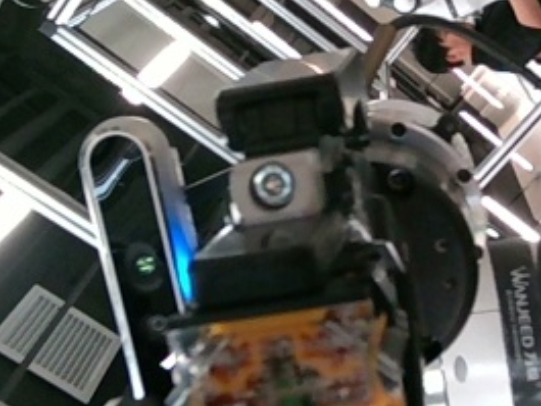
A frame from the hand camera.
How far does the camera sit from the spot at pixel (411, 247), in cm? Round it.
30 cm

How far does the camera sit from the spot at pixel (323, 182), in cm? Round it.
18 cm

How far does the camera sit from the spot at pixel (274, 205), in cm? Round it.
18 cm

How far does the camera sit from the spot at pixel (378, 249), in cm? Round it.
19 cm

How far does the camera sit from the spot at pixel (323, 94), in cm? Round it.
20 cm

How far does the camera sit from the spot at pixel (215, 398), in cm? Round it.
15 cm

